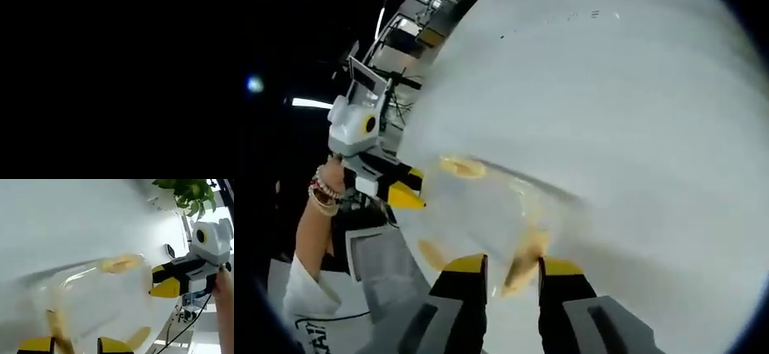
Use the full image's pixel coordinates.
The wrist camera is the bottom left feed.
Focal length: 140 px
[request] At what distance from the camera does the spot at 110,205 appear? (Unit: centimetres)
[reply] 29.1 cm
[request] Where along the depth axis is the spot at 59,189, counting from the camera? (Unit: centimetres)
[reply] 18.8 cm
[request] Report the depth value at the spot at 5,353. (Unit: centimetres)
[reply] 9.9 cm
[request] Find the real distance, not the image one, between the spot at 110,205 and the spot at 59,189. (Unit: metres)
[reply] 0.128 m
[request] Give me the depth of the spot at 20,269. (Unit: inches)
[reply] 5.2 in
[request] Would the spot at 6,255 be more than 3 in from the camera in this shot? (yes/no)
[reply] yes
